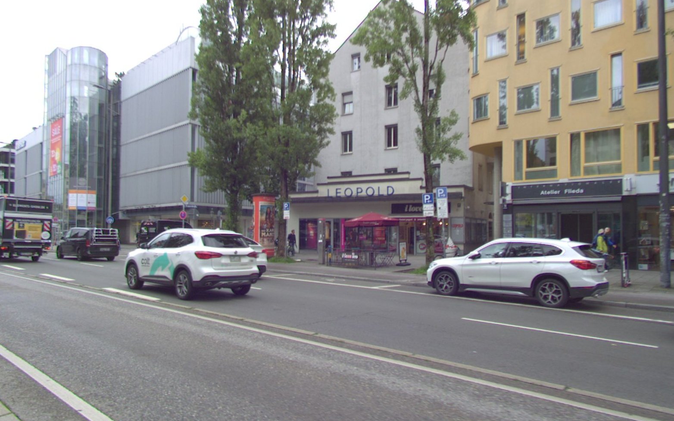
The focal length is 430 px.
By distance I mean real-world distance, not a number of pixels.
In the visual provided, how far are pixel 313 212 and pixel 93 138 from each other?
33.5 m

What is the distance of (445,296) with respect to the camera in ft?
38.8

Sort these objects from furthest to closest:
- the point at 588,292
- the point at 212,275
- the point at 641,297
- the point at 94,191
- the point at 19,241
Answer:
the point at 94,191, the point at 19,241, the point at 641,297, the point at 588,292, the point at 212,275

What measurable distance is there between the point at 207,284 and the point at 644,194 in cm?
1855

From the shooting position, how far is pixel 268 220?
2603 cm

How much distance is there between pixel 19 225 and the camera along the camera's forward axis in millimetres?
19827

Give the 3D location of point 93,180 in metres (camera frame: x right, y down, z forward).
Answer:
(-29.26, -3.48, 50.04)

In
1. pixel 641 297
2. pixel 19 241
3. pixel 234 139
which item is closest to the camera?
pixel 641 297

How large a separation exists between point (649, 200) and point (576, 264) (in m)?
11.6

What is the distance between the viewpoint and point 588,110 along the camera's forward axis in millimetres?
20272

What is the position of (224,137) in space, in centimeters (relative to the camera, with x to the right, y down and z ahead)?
(-700, -437, 2631)

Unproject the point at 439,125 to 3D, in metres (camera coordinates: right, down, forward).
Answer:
(4.38, -3.55, 18.83)

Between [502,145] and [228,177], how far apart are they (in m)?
16.6

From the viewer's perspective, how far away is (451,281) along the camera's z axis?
1197 cm

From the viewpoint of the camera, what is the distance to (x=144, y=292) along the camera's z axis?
36.0ft

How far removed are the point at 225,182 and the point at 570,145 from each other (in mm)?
19109

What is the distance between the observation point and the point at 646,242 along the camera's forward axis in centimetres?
1918

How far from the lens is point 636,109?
19.1 meters

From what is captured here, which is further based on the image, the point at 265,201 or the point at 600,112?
the point at 265,201

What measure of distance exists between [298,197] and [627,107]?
21.8 metres

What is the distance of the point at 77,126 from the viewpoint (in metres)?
49.4

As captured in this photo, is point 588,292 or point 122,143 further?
point 122,143

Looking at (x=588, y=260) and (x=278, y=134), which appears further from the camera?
(x=278, y=134)
